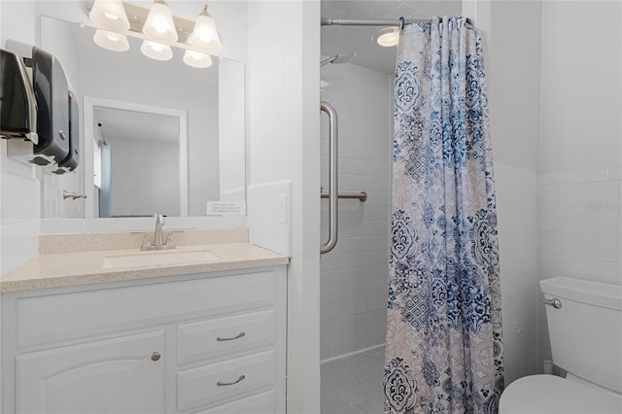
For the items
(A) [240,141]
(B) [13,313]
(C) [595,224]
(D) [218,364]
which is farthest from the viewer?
(A) [240,141]

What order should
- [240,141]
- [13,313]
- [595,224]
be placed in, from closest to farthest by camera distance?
[13,313] < [595,224] < [240,141]

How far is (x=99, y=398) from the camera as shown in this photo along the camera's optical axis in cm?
108

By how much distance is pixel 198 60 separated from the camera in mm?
1846

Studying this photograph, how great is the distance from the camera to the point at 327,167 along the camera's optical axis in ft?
7.78

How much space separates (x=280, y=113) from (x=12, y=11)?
1024 millimetres

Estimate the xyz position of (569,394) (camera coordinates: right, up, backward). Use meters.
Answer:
(0.95, -0.69, -1.20)

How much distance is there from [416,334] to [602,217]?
1.00 meters

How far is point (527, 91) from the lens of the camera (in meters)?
1.63

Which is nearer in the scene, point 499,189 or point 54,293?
point 54,293

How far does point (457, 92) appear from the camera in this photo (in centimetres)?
133

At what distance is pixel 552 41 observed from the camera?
1.65 meters

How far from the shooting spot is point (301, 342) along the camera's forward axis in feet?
4.38

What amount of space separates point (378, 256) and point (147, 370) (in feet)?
6.17

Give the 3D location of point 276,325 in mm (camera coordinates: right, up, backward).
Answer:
(-145, -498, -1381)

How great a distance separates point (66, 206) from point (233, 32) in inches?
50.9

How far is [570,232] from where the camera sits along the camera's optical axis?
1575mm

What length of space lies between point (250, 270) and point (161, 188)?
79cm

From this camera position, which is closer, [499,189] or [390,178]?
[499,189]

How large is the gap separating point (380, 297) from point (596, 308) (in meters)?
1.50

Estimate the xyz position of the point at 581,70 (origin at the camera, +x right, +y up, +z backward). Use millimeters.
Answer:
(1283, 647, -1552)

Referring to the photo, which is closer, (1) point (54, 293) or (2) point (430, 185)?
(1) point (54, 293)

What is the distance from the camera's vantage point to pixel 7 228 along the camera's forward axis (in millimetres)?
1054
